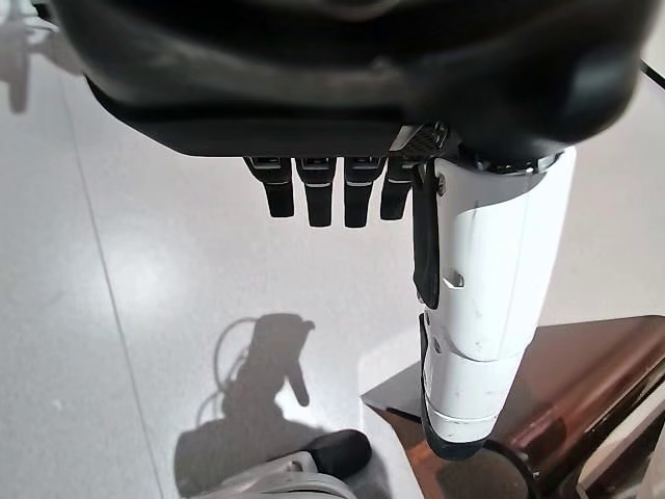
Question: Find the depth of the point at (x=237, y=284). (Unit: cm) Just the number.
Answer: 64.0

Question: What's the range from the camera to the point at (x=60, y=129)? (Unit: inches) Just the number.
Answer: 28.2

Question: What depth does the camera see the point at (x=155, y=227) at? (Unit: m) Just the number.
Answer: 0.662

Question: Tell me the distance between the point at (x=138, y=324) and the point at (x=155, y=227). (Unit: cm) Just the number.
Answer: 18.8

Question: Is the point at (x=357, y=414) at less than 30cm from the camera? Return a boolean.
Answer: False

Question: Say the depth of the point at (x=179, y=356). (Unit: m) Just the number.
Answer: 0.579

